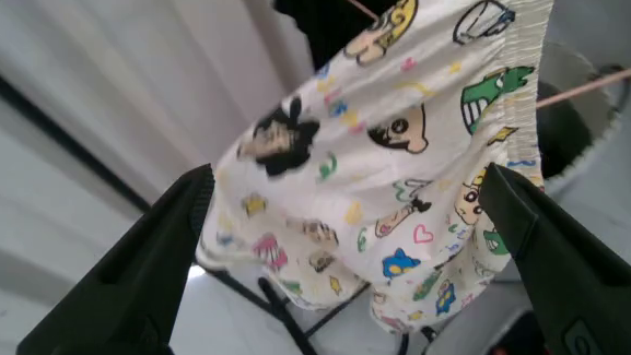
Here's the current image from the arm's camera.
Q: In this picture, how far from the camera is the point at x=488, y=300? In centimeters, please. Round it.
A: 87
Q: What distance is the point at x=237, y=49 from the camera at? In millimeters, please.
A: 998
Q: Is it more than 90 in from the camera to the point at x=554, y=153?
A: No
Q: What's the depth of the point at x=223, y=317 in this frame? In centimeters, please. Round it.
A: 128
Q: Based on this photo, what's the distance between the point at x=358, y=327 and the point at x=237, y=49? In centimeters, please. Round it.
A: 93
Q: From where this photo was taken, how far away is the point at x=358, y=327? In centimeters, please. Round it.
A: 116
